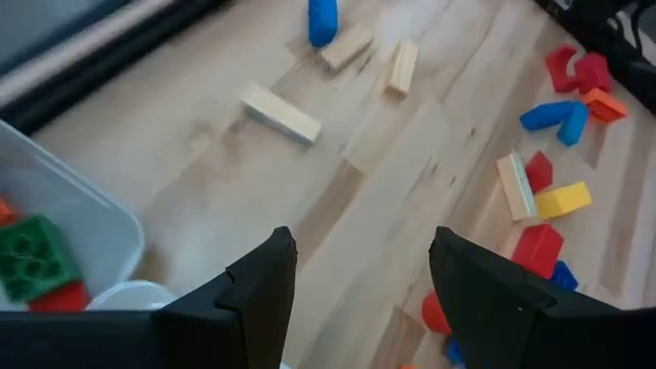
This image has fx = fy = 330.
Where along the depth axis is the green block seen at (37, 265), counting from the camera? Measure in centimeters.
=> 21.1 centimeters
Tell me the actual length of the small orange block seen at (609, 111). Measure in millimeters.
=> 63 millimeters
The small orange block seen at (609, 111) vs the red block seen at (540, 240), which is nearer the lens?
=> the red block
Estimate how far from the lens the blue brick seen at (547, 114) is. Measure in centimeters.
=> 43.0 centimeters
